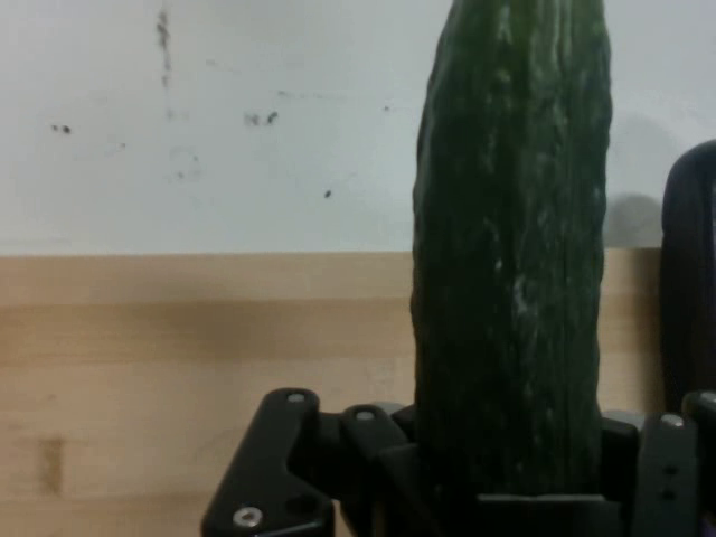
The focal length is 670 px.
Prompt: I need to know: is the cucumber located at column 512, row 256 over 7 cm from the camera? Answer yes or no.
Response: yes

Prompt: Tell me the distance from the viewpoint to the board located at column 168, row 359. Give it in centimeters. Leave out the unit.
Response: 27.1

Prompt: What distance separates the table located at column 203, row 123 from the camera (centimeters)? Leave out the unit.
Response: 31.9

Prompt: the camera and the surface at column 74, row 68 more than 39 cm apart? Answer yes or no.
Response: no

Prompt: Depth to the surface at column 330, row 228, please. Give it in centimeters. Leave out the unit.
Response: 31.8

Prompt: Range to the surface at column 218, row 181 (centimeters)? Leave out the unit.
Response: 31.5

Prompt: The surface at column 6, row 191 is how far from the camera (centimeters)? Leave out the unit.
Response: 28.8

